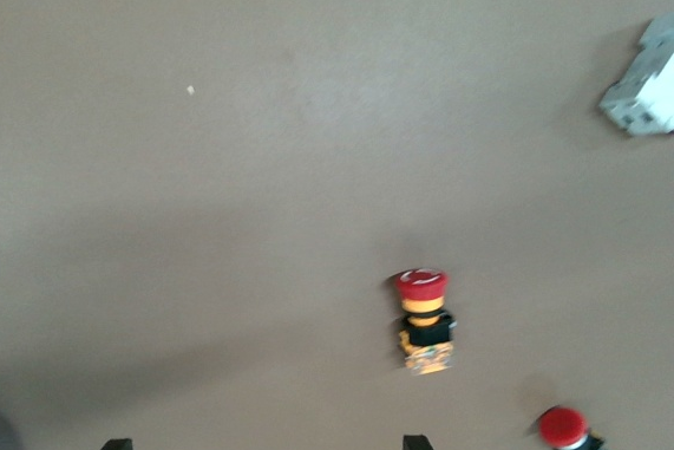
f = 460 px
the red-capped push button located at (x=423, y=285) how wide
Measure in cm. Round it. Digits only. -> 4
So how far away from us is the white circuit breaker in this picture, in cm? Round it. Digits only. -> 32
What's the distance to the red-capped push button located at (x=423, y=285) from the camera position, in cm? Round it. Digits only. -> 34
